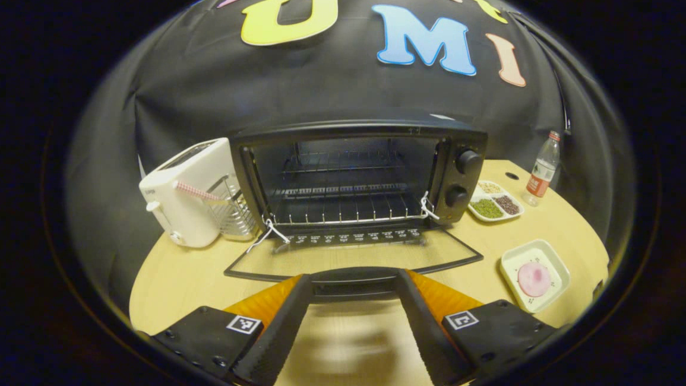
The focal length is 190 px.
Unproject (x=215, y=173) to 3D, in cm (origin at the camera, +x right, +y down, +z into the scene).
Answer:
(-24.8, -4.3, 31.0)

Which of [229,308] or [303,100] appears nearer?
[229,308]

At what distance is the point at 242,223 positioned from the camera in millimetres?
280

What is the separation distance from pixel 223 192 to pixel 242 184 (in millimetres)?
131

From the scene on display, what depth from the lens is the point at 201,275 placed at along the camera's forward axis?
224 millimetres

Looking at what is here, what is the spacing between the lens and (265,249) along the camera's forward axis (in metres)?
0.28

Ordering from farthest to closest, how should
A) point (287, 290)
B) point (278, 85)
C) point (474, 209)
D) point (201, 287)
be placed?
point (278, 85) → point (474, 209) → point (201, 287) → point (287, 290)

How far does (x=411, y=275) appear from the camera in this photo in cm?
12.8

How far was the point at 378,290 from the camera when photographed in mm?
147

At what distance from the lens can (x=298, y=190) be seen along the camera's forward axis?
14.84 inches

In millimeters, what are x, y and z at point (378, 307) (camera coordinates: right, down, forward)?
(41, 156, 186)

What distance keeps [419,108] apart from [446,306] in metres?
0.55

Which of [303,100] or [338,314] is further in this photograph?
[303,100]

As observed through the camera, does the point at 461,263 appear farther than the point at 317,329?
Yes

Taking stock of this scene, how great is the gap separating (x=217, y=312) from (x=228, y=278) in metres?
0.21

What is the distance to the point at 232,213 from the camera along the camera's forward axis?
0.27m

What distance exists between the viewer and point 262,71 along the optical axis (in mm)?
388

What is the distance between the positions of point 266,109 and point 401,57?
0.42 meters

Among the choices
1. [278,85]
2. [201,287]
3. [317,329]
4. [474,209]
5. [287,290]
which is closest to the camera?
[287,290]

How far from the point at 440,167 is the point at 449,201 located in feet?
0.21

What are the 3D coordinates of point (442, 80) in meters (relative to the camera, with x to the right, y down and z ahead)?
(0.295, -0.384, 0.417)

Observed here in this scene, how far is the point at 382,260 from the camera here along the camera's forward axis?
25.0cm

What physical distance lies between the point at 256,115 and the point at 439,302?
22.93 inches
